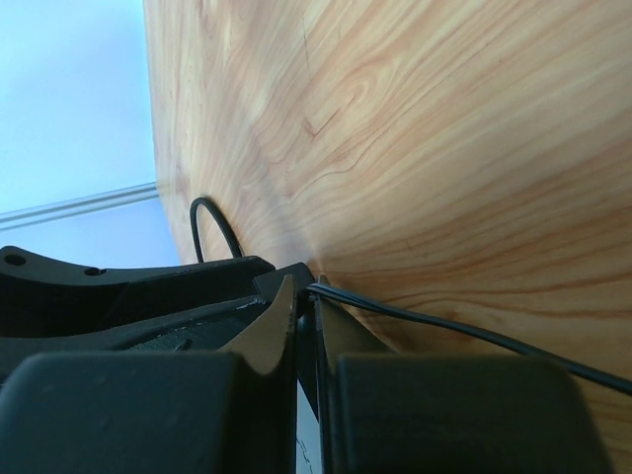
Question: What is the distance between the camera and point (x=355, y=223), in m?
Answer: about 0.125 metres

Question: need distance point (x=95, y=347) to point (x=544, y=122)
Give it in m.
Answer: about 0.145 metres

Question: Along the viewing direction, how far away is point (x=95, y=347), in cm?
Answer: about 13.2 centimetres

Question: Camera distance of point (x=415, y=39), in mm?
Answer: about 82 millimetres

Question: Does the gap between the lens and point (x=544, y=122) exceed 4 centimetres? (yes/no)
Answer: yes

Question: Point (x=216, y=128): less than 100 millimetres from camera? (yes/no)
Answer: no

